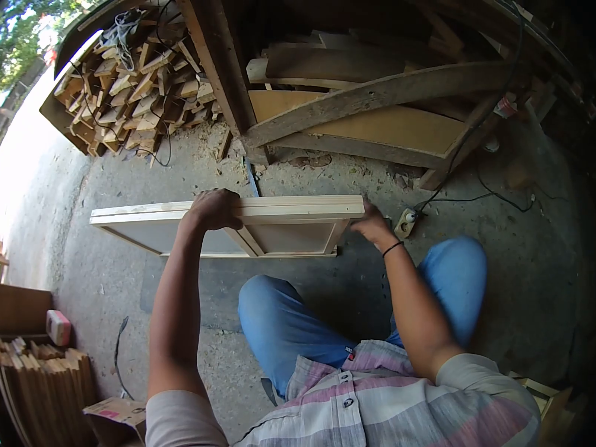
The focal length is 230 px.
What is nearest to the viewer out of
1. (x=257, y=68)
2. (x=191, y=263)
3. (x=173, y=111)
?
(x=191, y=263)

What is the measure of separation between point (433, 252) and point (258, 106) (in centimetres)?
58.1

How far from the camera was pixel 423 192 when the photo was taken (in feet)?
2.852

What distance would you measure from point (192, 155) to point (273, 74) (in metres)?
0.586

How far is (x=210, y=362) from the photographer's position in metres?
0.705

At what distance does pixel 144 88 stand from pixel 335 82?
67.2 centimetres

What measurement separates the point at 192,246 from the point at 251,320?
0.272m

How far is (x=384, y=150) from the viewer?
701 mm

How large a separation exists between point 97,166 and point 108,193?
0.275m

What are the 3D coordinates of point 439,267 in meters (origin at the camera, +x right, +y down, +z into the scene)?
(0.281, 0.084, 0.390)

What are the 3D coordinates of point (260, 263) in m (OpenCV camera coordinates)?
(-0.132, 0.139, 0.800)

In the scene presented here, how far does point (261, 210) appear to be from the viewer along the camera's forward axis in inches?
16.77

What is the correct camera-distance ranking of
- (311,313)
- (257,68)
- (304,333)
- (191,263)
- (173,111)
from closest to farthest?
(191,263), (304,333), (311,313), (257,68), (173,111)

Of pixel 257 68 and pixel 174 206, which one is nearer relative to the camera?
pixel 174 206

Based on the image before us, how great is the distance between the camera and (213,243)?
76.0 cm

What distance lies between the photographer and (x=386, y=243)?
0.440 metres

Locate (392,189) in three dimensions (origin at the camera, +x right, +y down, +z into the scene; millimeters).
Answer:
(382, -138, 880)

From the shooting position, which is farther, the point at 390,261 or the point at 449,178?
the point at 449,178

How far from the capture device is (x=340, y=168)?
0.913 metres

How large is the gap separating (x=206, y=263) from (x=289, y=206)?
50.4 centimetres

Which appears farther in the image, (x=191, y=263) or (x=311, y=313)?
(x=311, y=313)

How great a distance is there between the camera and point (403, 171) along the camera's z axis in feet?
2.944

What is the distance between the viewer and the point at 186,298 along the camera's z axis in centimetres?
30.0
